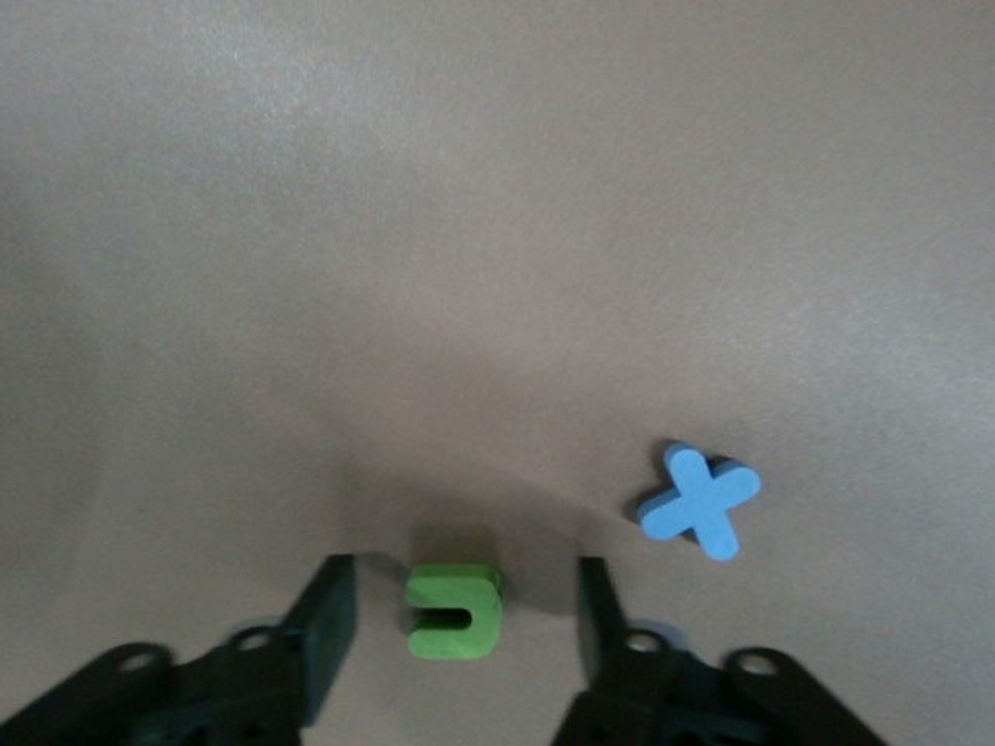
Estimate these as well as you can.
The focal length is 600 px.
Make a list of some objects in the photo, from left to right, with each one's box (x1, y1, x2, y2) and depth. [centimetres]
green foam letter: [406, 564, 502, 661]; 15.4 cm
blue foam letter x: [637, 443, 760, 561]; 14.6 cm

